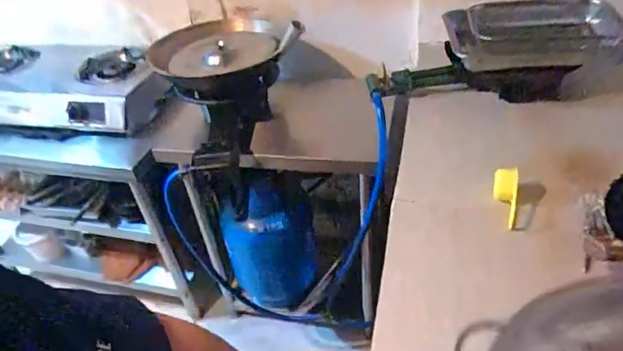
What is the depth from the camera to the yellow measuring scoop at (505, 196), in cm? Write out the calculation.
Opposite edges: (509, 168), (509, 230)
Physical size across the line of sight ≈ 10.1 cm
Apparent size = 230 - 168 = 62 px
Focal length ≈ 470 px
Distance = focal length × physical size / apparent size = 470 × 10.1 / 62 = 76.6 cm
